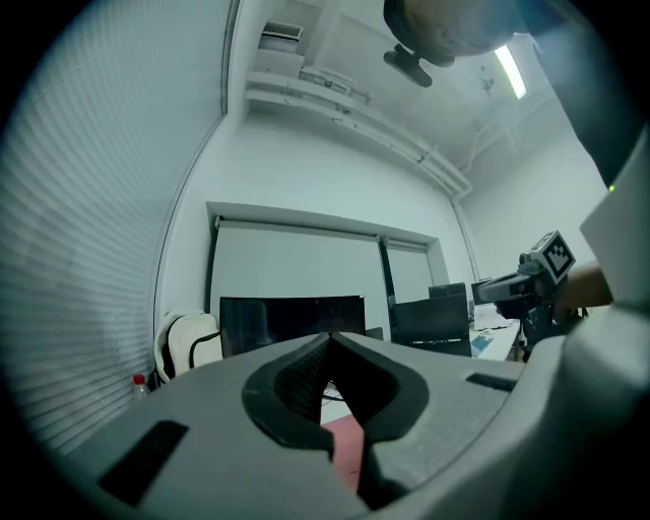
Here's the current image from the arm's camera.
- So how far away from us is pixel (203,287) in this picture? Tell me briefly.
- Somewhere near 797 mm.
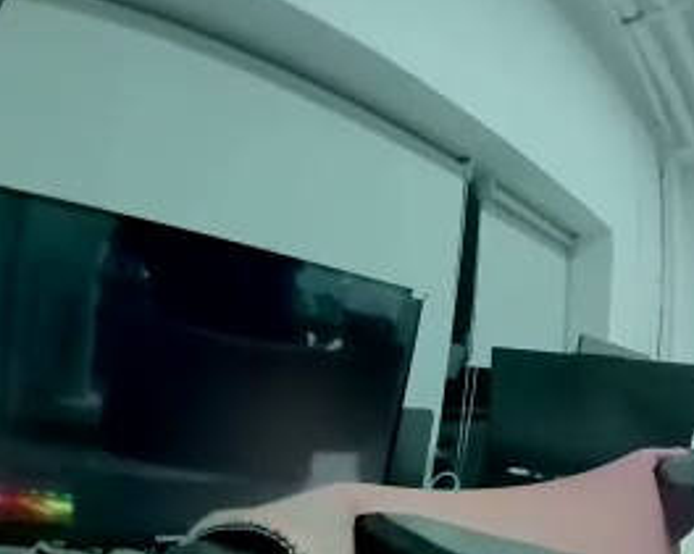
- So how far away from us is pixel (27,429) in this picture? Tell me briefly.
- Somewhere near 317 mm.
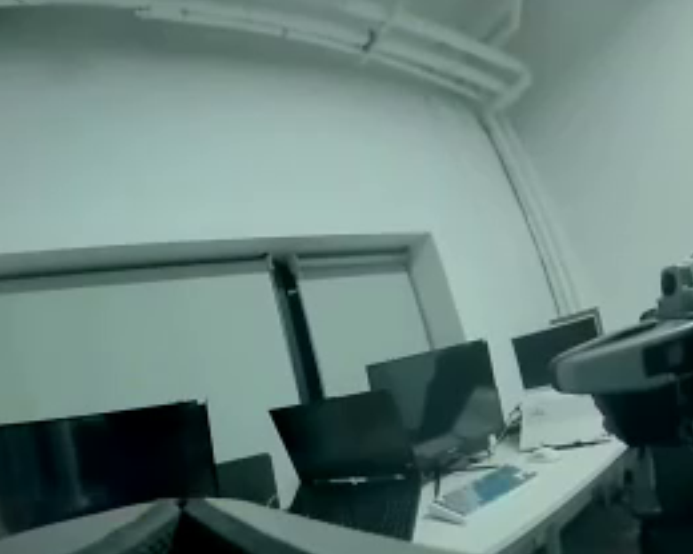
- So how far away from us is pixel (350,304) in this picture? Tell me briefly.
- Somewhere near 1959 mm.
